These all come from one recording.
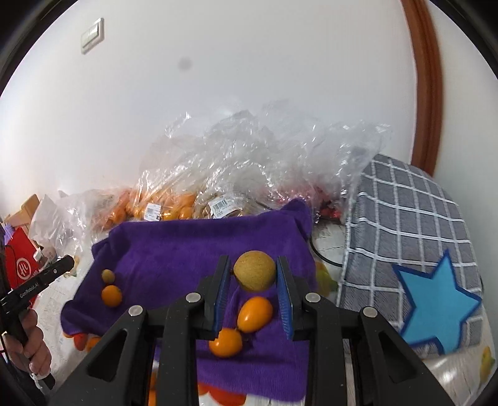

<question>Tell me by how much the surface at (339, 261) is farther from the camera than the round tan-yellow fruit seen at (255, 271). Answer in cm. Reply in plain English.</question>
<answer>The gap is 13.4 centimeters.</answer>
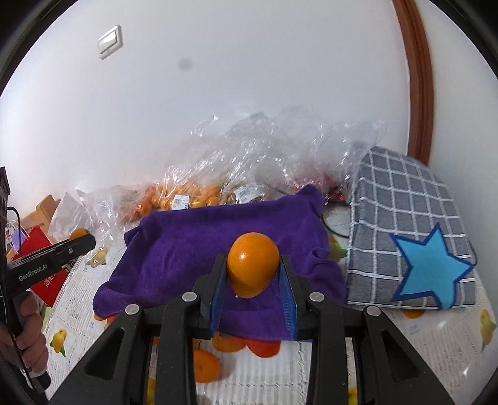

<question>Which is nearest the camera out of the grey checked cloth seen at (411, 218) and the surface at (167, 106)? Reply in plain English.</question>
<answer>That's the grey checked cloth seen at (411, 218).</answer>
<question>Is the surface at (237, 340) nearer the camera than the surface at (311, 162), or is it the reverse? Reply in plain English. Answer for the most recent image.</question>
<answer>The surface at (237, 340).</answer>
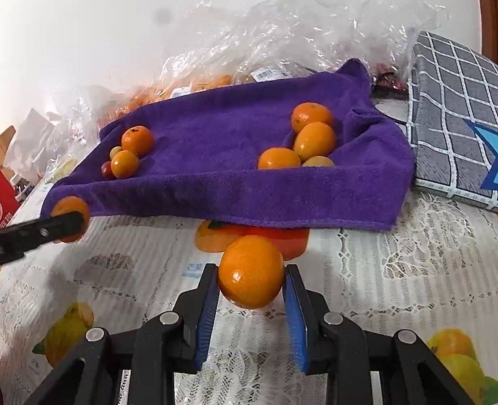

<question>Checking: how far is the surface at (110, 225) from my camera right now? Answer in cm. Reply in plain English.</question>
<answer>21.7 centimeters or so.</answer>
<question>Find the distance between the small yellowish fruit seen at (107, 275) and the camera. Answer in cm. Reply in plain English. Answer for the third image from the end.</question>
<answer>23.2 centimeters.</answer>
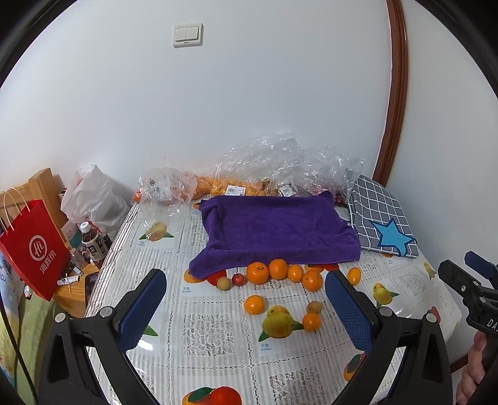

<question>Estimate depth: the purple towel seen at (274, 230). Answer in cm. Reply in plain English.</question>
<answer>Depth: 47.1 centimeters.</answer>
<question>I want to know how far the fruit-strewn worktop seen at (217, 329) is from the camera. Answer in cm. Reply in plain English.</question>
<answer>The camera is 26.3 centimeters from the fruit-strewn worktop seen at (217, 329).</answer>
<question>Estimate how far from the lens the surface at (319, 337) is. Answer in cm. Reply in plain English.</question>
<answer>Depth: 25.3 centimeters.</answer>
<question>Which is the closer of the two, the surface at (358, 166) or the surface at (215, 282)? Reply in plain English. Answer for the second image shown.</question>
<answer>The nearer one is the surface at (215, 282).</answer>
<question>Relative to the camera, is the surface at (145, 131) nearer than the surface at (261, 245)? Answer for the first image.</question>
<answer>No</answer>
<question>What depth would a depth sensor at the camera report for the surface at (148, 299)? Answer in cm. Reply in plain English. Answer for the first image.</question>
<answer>About 21.7 centimeters from the camera.</answer>
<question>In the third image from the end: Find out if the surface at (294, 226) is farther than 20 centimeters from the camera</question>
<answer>Yes</answer>
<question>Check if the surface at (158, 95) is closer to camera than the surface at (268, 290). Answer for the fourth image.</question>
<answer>No</answer>
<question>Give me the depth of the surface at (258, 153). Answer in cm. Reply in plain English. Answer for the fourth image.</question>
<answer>The camera is 59.3 centimeters from the surface at (258, 153).</answer>
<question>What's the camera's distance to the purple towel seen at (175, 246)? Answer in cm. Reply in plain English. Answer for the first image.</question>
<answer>30.0 centimeters, roughly.</answer>
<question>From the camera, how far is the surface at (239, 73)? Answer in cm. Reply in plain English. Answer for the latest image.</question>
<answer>The camera is 47.0 centimeters from the surface at (239, 73).</answer>
